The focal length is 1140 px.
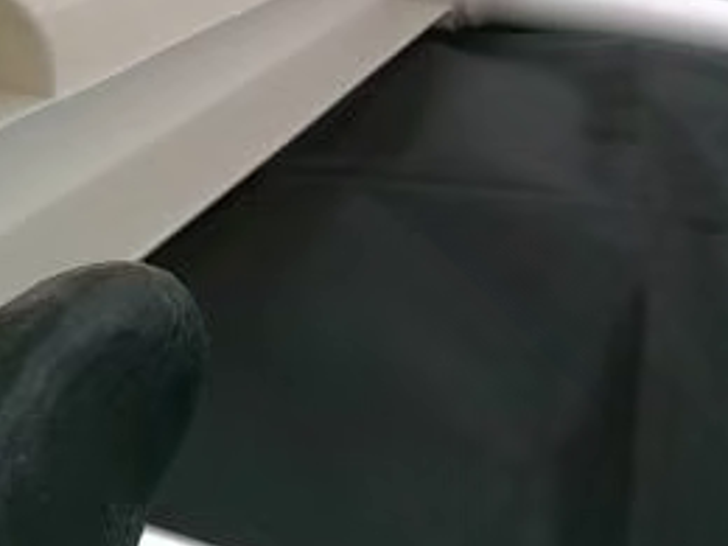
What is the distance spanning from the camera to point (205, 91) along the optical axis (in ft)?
1.25

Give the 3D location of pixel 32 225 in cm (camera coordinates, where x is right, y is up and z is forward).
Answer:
(-8.4, 1.3, 28.6)

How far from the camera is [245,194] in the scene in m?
0.32

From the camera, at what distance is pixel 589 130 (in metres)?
0.40

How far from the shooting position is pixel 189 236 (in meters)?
0.29

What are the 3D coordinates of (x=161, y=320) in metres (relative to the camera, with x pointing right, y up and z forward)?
(-0.017, -0.004, 0.093)

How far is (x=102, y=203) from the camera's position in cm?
30.3

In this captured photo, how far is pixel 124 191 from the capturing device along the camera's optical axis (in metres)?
0.31

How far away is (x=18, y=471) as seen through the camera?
0.07m

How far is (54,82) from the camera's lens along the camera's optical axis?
0.685 feet

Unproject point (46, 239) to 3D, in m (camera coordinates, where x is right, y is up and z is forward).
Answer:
(-0.079, 0.009, 0.283)

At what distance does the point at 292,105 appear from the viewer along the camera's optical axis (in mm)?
395
